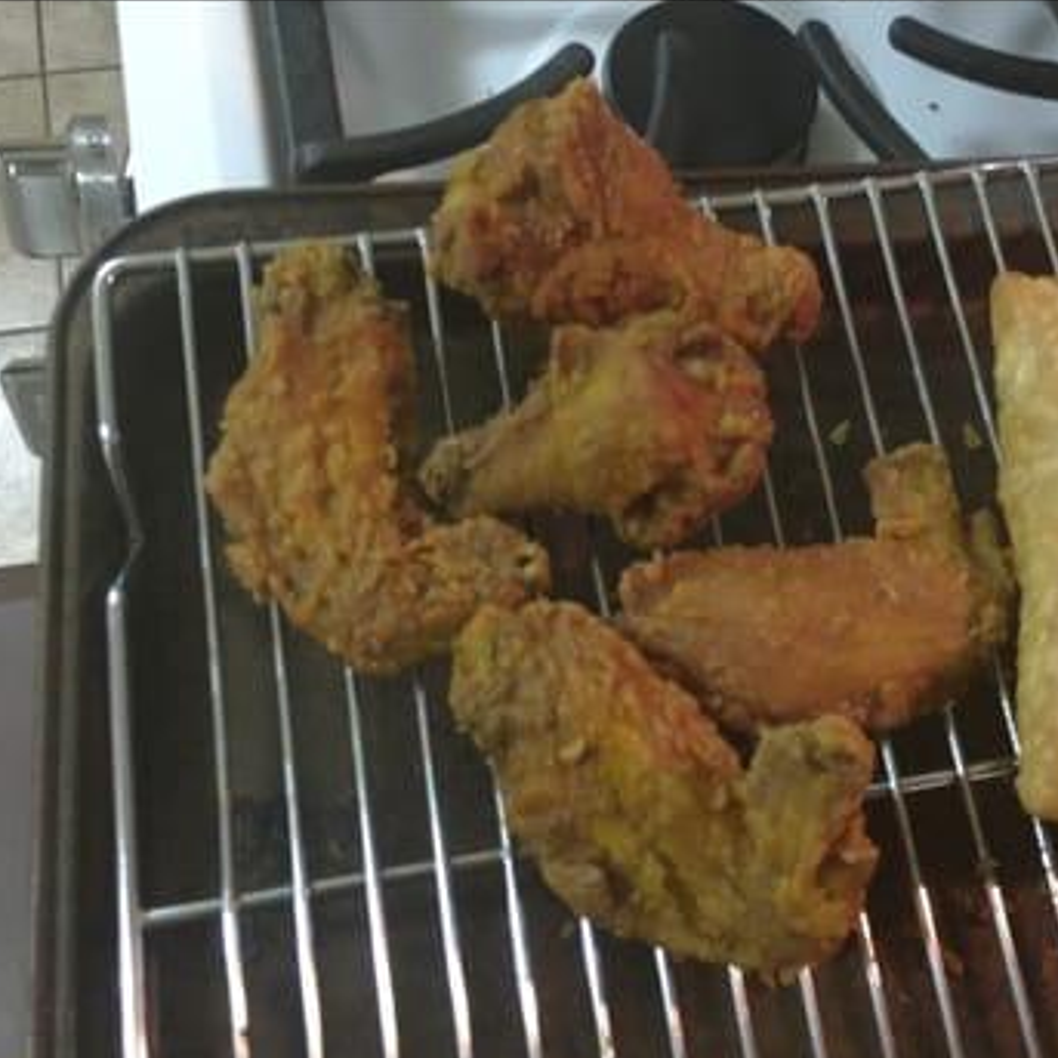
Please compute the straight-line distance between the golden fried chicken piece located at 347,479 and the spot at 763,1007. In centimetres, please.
16.4 centimeters
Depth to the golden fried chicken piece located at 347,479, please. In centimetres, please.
61.0 centimeters
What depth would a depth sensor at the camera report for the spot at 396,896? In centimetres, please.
60.7 centimeters
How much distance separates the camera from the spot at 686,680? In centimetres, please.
60.3 centimeters
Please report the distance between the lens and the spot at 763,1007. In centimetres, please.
60.4 centimeters
